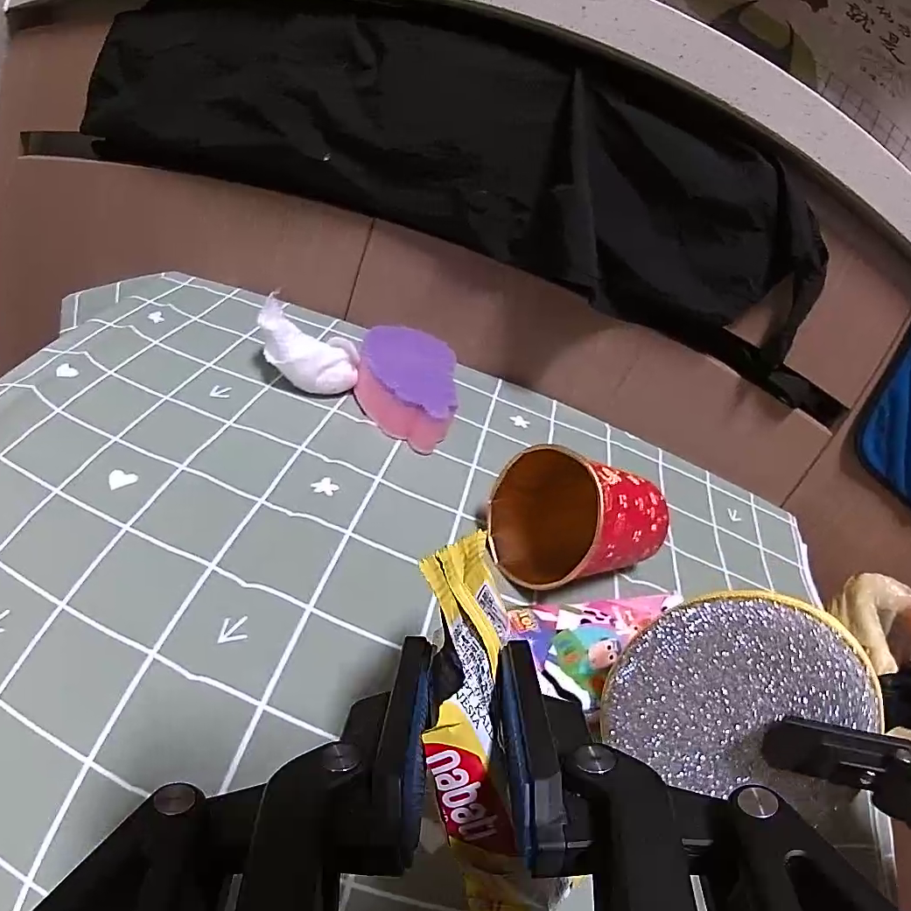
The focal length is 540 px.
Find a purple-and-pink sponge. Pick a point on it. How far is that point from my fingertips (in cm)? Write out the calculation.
Where the fingertips would meet: pixel (462, 652), depth ≈ 13.1 cm
Purple-and-pink sponge: pixel (405, 388), depth ≈ 31.6 cm
Forward = object depth − fingertip depth = 31.6 − 13.1 = 18.5 cm
Right of the fingertips ≈ -3.5 cm
Down from the fingertips ≈ -10.9 cm
Total distance = √(forward² + right² + down²) = √(18.5² + (-3.5)² + (-10.9)²) = 21.8 cm
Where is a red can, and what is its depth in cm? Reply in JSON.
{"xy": [571, 515], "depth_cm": 27.9}
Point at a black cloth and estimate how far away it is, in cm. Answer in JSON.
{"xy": [502, 140], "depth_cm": 30.7}
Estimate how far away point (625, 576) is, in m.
0.30
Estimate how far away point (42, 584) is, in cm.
16.8
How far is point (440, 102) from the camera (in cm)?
29.6
